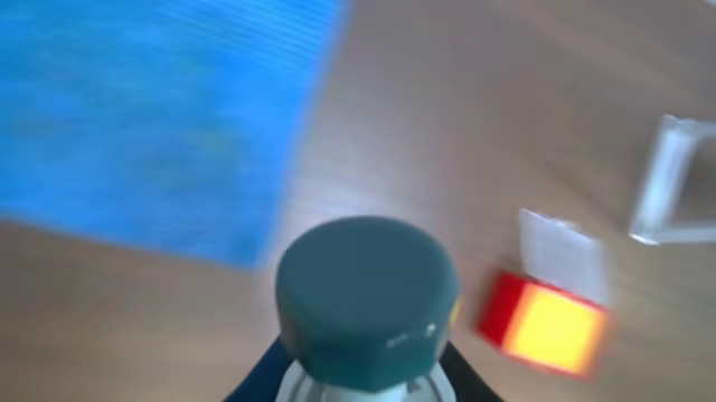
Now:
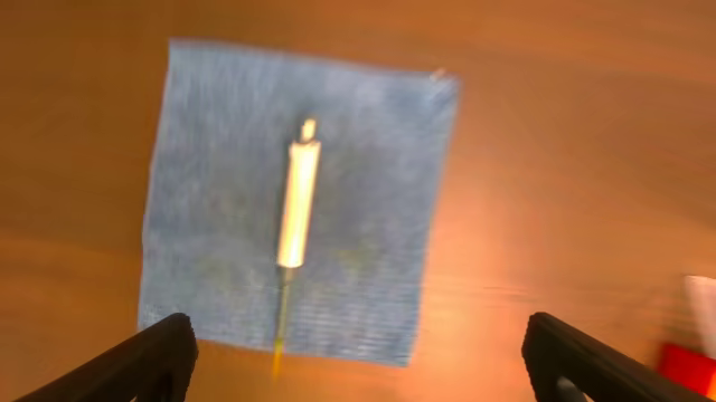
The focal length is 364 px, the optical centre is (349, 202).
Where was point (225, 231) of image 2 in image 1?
[39, 76]
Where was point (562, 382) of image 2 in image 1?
on the gripper
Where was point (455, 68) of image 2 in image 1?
out of view
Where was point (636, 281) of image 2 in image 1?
[483, 206]
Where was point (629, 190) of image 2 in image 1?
[489, 120]
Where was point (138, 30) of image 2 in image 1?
out of view
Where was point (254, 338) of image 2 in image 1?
[67, 216]
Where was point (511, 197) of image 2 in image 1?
[385, 104]
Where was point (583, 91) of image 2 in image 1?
[464, 15]
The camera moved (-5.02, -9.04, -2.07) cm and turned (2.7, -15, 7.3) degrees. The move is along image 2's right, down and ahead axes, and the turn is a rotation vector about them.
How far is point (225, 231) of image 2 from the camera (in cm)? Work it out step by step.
Match in image 1: (39, 76)
Lens distortion: small
With the camera's turn undone = (39, 76) rotated by (-2.7, 15, -7.3) degrees = (169, 141)
Disparity in y = 141 - 231 = -90 px
Pixels from centre = 141 - 202 = -61 px
Depth = (focal length × move down - pixels from centre × move ahead) / disparity = (364 × (-9.04) - (-61) × (-2.07)) / (-90) = (-3290.56 - 126.27) / (-90) = -3416.83 / (-90) = 38.0 cm
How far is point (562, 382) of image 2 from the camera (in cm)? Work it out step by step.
Match in image 1: it moves with the camera, so can't triangulate
Estimated depth ≈ 7.4 cm
